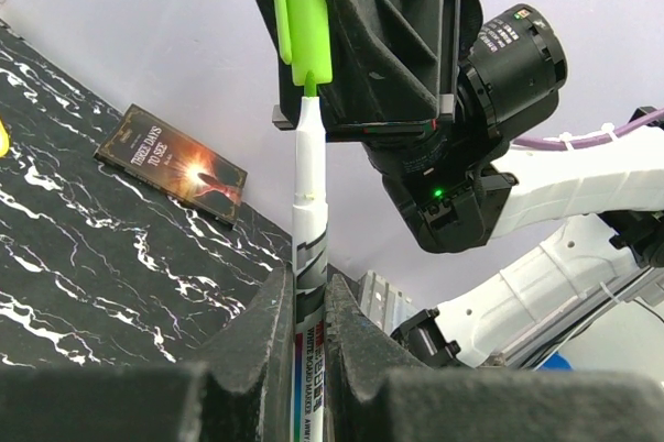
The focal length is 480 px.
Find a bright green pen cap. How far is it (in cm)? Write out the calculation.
Pixel: (302, 24)
Edges: (277, 24), (327, 19)
Apparent size = √((327 - 277)² + (24 - 19)²) = 50 px
Actual size ≈ 1.3 cm
Depth = focal length × actual size / apparent size = 480 × 1.3 / 50 = 12.5 cm
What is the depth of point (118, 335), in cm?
44.5
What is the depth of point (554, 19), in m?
0.621
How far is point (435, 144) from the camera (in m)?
0.277
